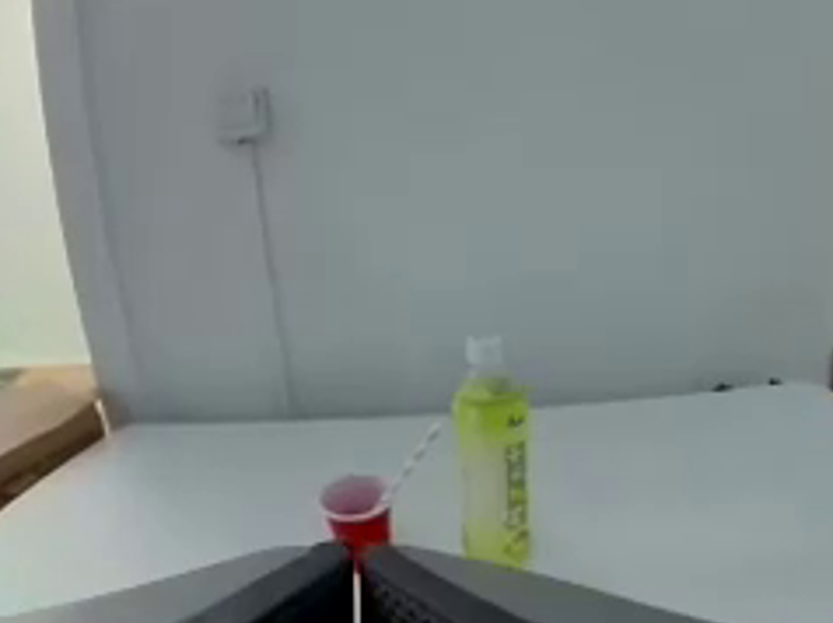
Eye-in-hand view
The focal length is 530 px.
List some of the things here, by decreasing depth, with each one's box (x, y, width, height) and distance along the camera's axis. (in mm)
red cup: [318, 476, 74, 74]; 485 mm
yellow-green bottle: [452, 336, 80, 231]; 402 mm

